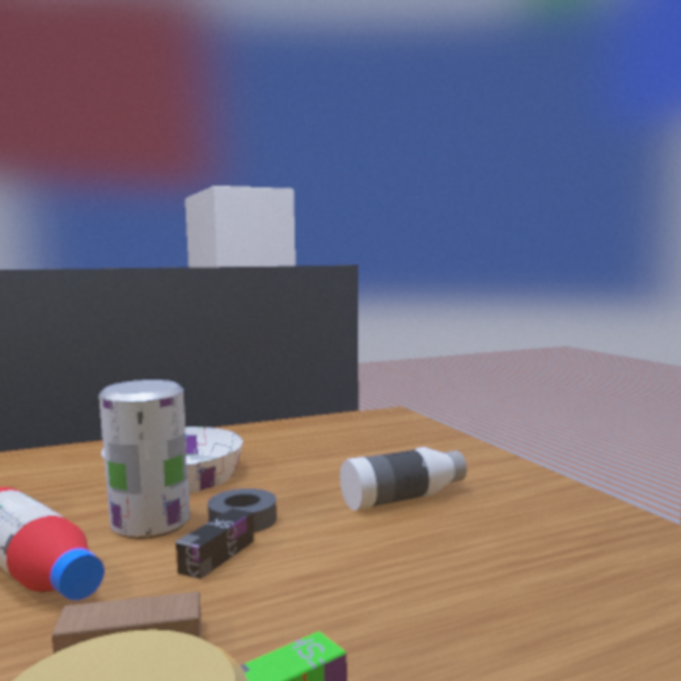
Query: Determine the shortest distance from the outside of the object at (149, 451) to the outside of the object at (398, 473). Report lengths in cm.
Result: 13.8 cm
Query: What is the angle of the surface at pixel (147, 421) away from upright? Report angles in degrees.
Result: 0°
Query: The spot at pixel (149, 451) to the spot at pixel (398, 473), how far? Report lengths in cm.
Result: 21.7 cm
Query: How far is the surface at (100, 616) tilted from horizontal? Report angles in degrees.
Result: 0°
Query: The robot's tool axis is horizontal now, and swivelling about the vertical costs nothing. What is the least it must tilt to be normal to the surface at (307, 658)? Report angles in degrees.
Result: 89°
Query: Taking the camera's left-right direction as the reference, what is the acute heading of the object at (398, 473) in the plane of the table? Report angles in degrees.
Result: 24°
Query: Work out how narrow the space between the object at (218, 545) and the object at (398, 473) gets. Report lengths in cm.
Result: 10.0 cm
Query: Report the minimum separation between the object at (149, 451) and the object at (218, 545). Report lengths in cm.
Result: 4.8 cm
